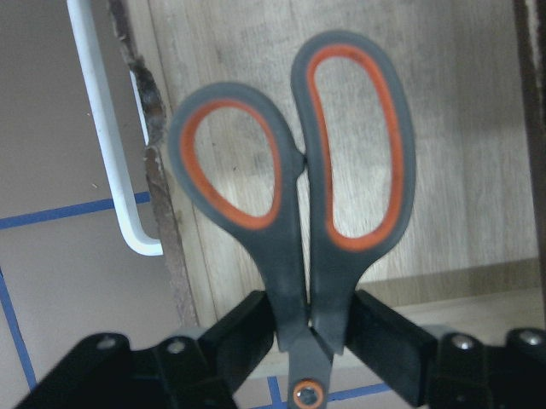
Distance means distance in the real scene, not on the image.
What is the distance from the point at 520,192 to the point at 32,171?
15.61 inches

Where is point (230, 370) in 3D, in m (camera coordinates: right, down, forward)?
(-0.012, 0.043, 0.103)

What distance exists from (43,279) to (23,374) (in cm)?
9.6

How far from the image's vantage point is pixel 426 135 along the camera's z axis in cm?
24.9

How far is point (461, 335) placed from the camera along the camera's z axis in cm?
9.5

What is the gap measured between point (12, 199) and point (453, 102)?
378 mm

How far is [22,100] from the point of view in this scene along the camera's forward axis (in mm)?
357

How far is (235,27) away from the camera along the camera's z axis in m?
0.246

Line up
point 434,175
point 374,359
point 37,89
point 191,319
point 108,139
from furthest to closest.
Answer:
1. point 37,89
2. point 434,175
3. point 108,139
4. point 191,319
5. point 374,359

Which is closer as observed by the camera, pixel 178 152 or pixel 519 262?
pixel 178 152

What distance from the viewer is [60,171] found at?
36.3 cm

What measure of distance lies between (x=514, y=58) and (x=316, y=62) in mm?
175

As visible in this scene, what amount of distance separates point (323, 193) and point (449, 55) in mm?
183

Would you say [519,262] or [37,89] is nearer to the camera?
[519,262]

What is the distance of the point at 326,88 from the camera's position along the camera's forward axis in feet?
0.812

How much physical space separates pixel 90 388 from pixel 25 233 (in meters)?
0.344

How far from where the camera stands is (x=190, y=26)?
0.237 m

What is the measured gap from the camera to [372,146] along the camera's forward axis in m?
0.250

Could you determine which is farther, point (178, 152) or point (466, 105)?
point (466, 105)

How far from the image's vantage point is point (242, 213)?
0.124 meters

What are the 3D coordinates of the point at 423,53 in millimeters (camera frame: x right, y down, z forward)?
(91, -93, 244)

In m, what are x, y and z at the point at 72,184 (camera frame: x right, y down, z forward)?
(-0.188, -0.018, 0.364)

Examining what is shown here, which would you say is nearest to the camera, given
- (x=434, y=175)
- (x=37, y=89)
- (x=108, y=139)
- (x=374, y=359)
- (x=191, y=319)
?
(x=374, y=359)
